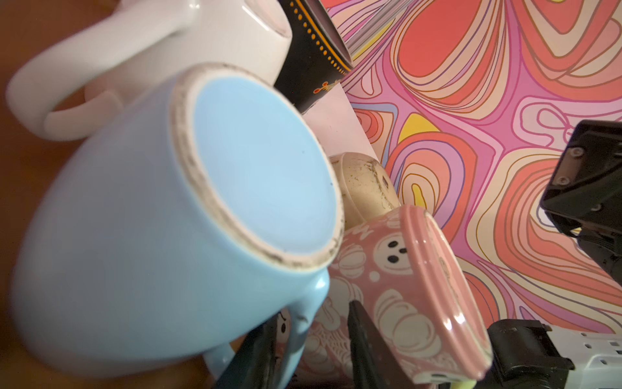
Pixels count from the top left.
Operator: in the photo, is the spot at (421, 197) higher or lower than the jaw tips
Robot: higher
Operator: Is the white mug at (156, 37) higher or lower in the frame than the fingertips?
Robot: higher
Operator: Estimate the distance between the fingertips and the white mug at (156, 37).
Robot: 11.7 centimeters
